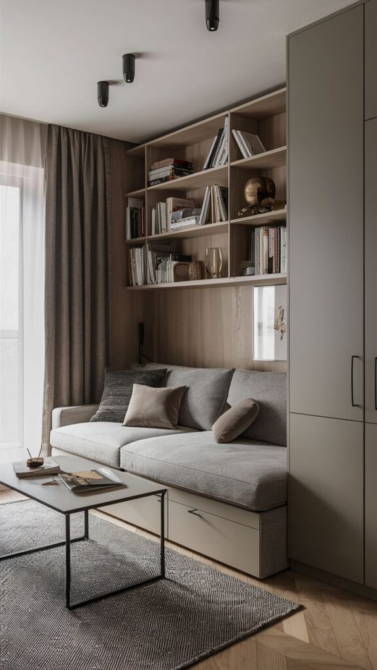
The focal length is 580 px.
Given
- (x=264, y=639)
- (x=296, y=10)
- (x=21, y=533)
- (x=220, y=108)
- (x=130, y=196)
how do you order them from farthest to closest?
1. (x=130, y=196)
2. (x=220, y=108)
3. (x=21, y=533)
4. (x=296, y=10)
5. (x=264, y=639)

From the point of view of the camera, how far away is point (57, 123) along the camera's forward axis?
168 inches

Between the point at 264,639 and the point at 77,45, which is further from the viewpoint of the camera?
the point at 77,45

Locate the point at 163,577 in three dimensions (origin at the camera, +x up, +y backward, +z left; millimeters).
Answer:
(-1124, -2688, 117)

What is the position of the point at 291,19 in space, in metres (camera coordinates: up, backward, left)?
(1.50, -2.76, -0.49)

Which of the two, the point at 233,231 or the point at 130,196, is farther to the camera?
the point at 130,196

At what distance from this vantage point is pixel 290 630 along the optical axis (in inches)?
88.5

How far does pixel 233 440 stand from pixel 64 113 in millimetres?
2510

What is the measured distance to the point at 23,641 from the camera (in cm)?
215

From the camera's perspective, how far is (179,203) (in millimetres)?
4258

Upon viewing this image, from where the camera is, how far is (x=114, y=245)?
4691mm

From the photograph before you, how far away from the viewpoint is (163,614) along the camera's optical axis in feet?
7.72

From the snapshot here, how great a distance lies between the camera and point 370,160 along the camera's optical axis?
8.00 ft

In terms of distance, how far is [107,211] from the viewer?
4.60 meters

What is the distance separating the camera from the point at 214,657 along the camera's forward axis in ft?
6.82

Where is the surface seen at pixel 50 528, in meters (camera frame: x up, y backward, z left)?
(-1.13, -3.38, 0.80)

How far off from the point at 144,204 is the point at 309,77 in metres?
2.16

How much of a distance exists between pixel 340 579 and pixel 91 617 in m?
1.10

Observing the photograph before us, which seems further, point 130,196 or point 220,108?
point 130,196

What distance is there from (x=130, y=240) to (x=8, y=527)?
2.33m

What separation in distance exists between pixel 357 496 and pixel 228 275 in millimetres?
1880

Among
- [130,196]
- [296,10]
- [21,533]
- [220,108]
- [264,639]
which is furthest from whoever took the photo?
[130,196]

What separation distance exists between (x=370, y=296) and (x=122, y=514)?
200 centimetres
